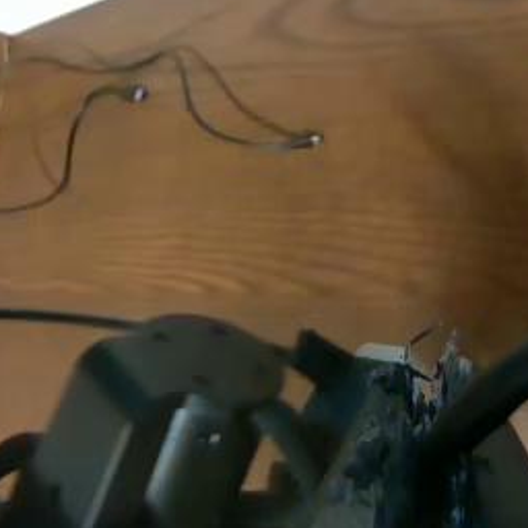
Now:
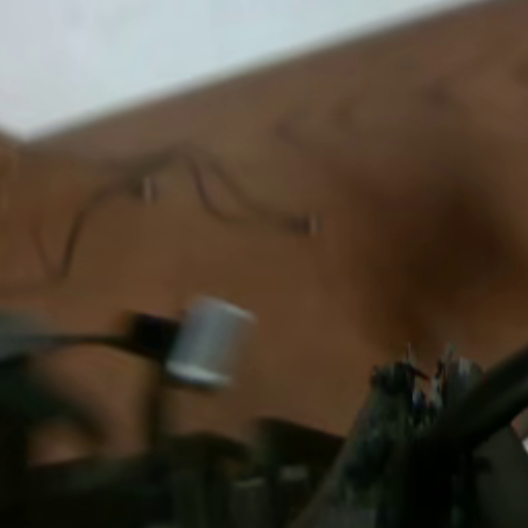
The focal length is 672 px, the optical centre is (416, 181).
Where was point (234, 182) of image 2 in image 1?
[227, 84]
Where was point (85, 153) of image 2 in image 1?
[71, 49]
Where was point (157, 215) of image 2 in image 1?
[151, 122]
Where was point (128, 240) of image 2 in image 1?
[124, 150]
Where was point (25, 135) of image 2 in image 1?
[11, 27]
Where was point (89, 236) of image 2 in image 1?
[85, 144]
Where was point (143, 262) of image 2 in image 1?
[141, 176]
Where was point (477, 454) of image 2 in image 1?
on the gripper
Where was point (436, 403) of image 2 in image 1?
on the gripper
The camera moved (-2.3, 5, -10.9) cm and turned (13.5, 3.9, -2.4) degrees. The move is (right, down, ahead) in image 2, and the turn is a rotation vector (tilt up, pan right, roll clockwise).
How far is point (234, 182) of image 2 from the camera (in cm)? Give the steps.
In image 1: (227, 84)
Lens distortion: small
With the camera's turn undone = (227, 84) rotated by (-13.5, -3.9, 2.4) degrees = (179, 234)
Parallax in x = 179 - 234 = -55 px
Pixels from centre = 179 - 416 = -237 px
Depth = (focal length * move right - pixels from centre * move ahead) / parallax = (672 * (-2.3) - (-237) * (-10.9)) / (-55) = (-1545.6 - 2583.3) / (-55) = -4128.9 / (-55) = 75.1 cm
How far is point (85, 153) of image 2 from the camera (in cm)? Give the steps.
In image 1: (71, 49)
Lens distortion: small
With the camera's turn undone = (71, 49) rotated by (-13.5, -3.9, 2.4) degrees = (22, 192)
Parallax in x = 22 - 85 = -63 px
Pixels from centre = 22 - 416 = -394 px
Depth = (focal length * move right - pixels from centre * move ahead) / parallax = (672 * (-2.3) - (-394) * (-10.9)) / (-63) = (-1545.6 - 4294.6) / (-63) = -5840.2 / (-63) = 92.7 cm
